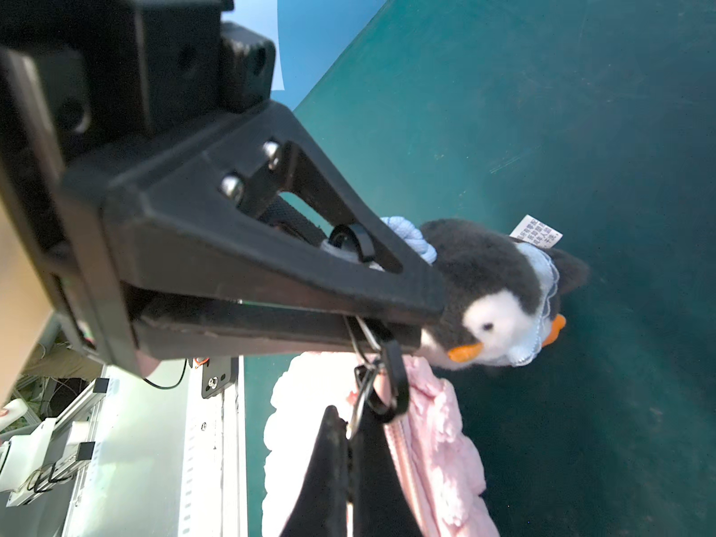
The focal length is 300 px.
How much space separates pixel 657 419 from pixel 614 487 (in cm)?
3.6

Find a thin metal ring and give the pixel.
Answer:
[362,334]

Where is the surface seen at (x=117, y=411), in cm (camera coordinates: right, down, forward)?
(-49.8, 27.5, 59.1)

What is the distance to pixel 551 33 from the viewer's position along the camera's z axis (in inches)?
9.78

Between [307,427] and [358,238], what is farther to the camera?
[307,427]

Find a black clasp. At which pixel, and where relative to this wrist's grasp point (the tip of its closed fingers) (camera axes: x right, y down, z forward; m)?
(398, 372), offset (0.017, -0.024, -0.024)

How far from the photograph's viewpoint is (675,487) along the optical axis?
149 mm

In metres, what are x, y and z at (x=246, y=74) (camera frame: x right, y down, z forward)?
(-0.027, -0.044, 0.070)

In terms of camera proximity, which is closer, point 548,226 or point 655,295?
point 655,295

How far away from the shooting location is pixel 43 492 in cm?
72.9

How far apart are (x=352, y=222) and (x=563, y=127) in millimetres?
218

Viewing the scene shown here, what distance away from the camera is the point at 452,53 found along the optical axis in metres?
0.31

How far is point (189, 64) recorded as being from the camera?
57 mm

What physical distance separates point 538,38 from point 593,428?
0.882 ft

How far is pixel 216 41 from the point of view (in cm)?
6.3

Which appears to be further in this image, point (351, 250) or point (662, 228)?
point (662, 228)

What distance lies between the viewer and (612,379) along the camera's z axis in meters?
0.17

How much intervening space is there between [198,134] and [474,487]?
160 millimetres

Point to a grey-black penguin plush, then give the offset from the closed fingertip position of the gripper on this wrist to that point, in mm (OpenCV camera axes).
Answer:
[490,288], offset (55, -40, 17)

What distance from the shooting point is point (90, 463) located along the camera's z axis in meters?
0.60
